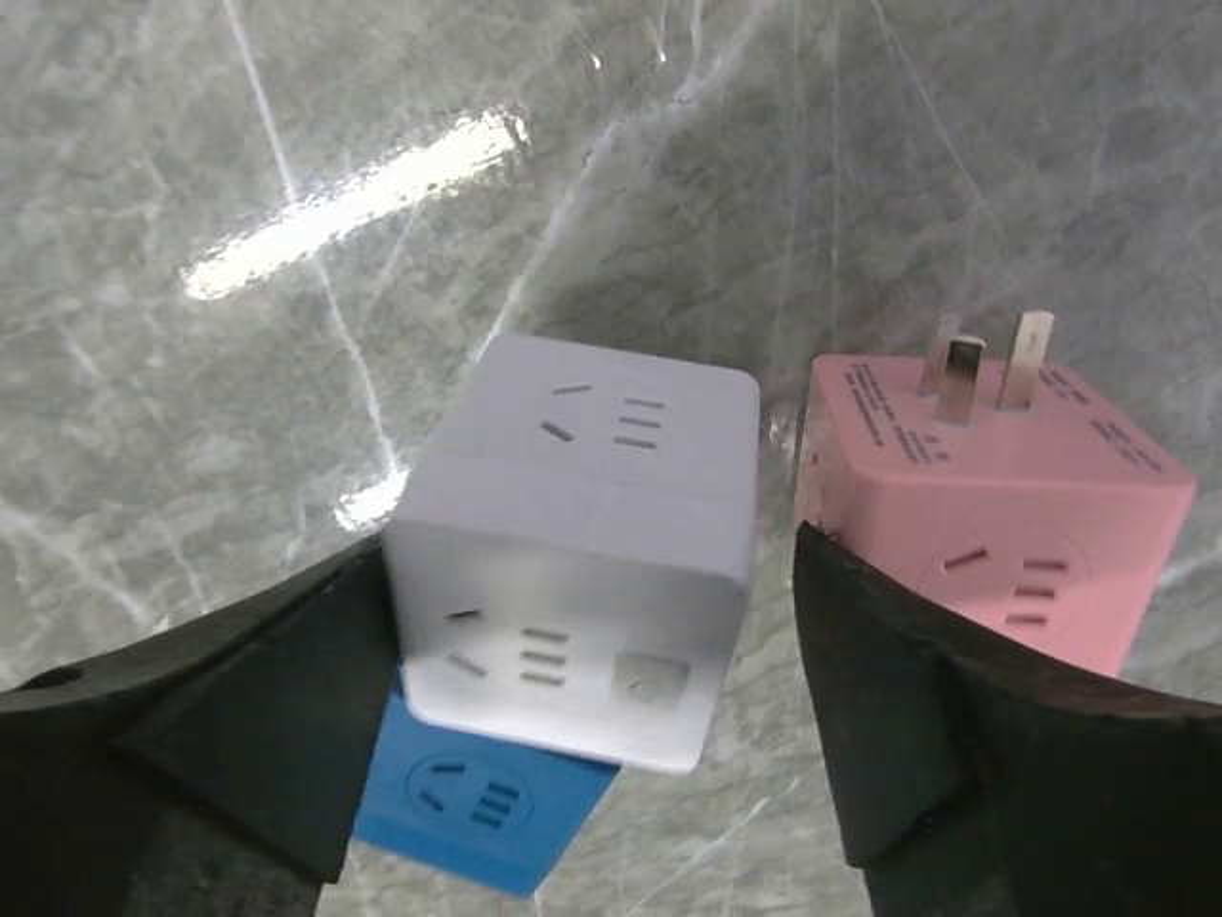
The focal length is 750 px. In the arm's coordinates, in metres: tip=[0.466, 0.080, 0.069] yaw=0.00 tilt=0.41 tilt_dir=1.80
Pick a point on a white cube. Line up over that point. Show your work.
White cube: pixel (575, 554)
Where the gripper would land: (598, 547)
Error right in the image ≈ 0.001 m
Error up in the image ≈ 0.018 m
Image right, in the arm's axes = (cos(yaw), sin(yaw)) = (cos(0.00), sin(0.00)) = (1.000, 0.000)
Image up, in the arm's axes = (-sin(yaw), cos(yaw)) = (0.000, 1.000)
Move = error right × image right + error up × image up = 0.001 × (1.000, 0.000) + 0.018 × (0.000, 1.000) = (0.001, 0.018) m
Goal = tip + move = (0.466, 0.080) + (0.001, 0.018) = (0.467, 0.098) m
Distance to move = √(0.001² + 0.018²) = 0.018 m
Already lined up (within 0.02 m)? 0.018 < 0.02, so yes
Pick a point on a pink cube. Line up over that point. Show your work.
Pink cube: pixel (995, 516)
Where the gripper would land: (598, 547)
Error right in the image ≈ 0.071 m
Error up in the image ≈ 0.015 m
Image right, in the arm's axes = (cos(yaw), sin(yaw)) = (cos(0.00), sin(0.00)) = (1.000, 0.000)
Image up, in the arm's axes = (-sin(yaw), cos(yaw)) = (0.000, 1.000)
Move = error right × image right + error up × image up = 0.071 × (1.000, 0.000) + 0.015 × (0.000, 1.000) = (0.071, 0.015) m
Goal = tip + move = (0.466, 0.080) + (0.071, 0.015) = (0.537, 0.095) m
Distance to move = √(0.071² + 0.015²) = 0.073 m
Already lined up (within 0.02 m)? 0.073 ≥ 0.02, so no
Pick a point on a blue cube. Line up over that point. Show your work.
Blue cube: pixel (478, 803)
Where the gripper would land: (598, 547)
Error right in the image ≈ -0.031 m
Error up in the image ≈ -0.072 m
Image right, in the arm's axes = (cos(yaw), sin(yaw)) = (cos(0.00), sin(0.00)) = (1.000, 0.000)
Image up, in the arm's axes = (-sin(yaw), cos(yaw)) = (0.000, 1.000)
Move = error right × image right + error up × image up = -0.031 × (1.000, 0.000) + (-0.072) × (0.000, 1.000) = (-0.031, -0.072) m
Goal = tip + move = (0.466, 0.080) + (-0.031, -0.072) = (0.435, 0.008) m
Distance to move = √((-0.031)² + (-0.072)²) = 0.078 m
Already lined up (within 0.02 m)? 0.078 ≥ 0.02, so no
